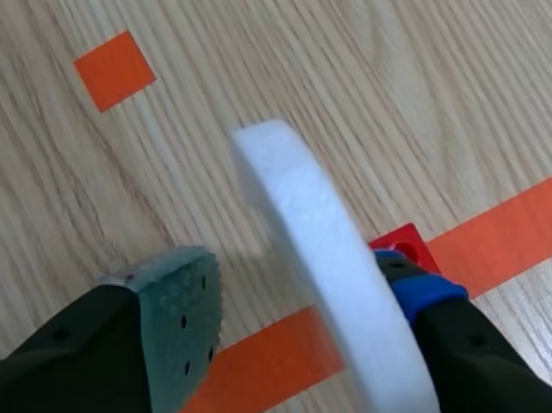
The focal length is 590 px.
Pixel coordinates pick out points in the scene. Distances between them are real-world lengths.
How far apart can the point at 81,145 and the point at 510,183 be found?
13.0cm

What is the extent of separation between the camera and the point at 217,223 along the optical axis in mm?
176

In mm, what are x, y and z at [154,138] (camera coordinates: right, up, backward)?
(-36, 20, -186)

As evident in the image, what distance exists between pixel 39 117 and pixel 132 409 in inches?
5.06

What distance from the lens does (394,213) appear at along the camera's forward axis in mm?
170

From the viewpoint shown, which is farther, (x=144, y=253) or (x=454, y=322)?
(x=144, y=253)

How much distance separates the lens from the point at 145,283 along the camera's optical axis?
95 mm

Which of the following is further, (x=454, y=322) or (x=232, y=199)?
(x=232, y=199)

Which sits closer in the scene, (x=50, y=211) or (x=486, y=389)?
(x=486, y=389)

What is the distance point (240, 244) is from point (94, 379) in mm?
95

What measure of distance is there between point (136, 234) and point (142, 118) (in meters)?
0.036

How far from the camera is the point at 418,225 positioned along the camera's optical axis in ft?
0.550

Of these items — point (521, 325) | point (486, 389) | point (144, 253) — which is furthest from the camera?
point (144, 253)

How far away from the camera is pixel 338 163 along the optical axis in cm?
17.6

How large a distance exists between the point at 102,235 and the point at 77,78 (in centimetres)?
5.3

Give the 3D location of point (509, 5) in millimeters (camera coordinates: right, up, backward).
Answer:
(74, 64, -183)

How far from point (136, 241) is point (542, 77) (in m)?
0.132

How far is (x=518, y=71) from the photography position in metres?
0.177

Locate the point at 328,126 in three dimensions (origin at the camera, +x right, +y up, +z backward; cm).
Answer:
(1.6, 2.4, -18.0)

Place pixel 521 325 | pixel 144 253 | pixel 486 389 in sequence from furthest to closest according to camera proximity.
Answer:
1. pixel 144 253
2. pixel 521 325
3. pixel 486 389

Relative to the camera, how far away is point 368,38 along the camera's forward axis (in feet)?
0.611

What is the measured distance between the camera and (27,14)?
20.4 centimetres

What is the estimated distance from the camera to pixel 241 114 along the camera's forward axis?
0.606ft
